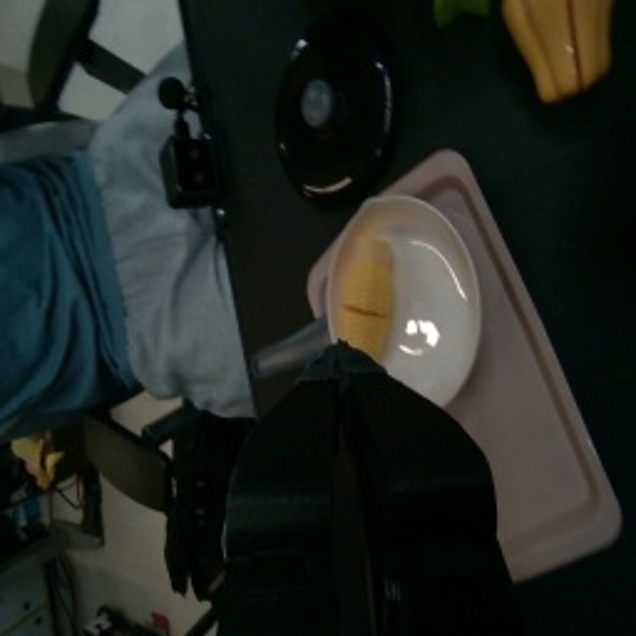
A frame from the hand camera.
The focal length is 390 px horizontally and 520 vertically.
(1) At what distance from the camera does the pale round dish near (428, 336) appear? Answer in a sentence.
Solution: The estimated depth of the pale round dish near (428, 336) from the camera is 30.7 centimetres.
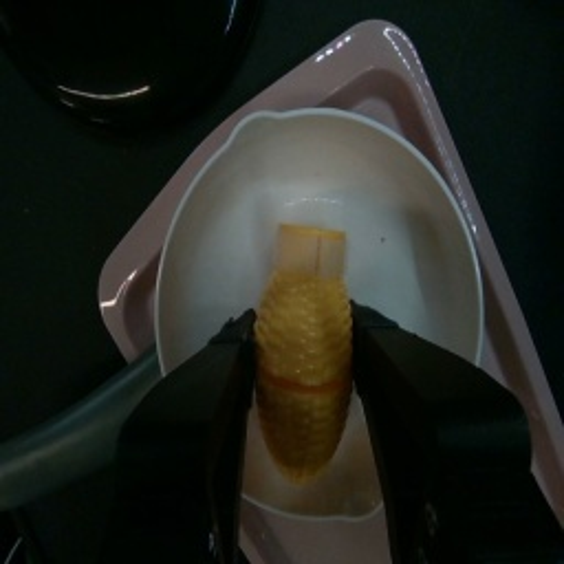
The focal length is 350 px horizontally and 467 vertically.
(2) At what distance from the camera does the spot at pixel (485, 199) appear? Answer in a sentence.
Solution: The estimated depth of the spot at pixel (485, 199) from the camera is 16.5 centimetres.
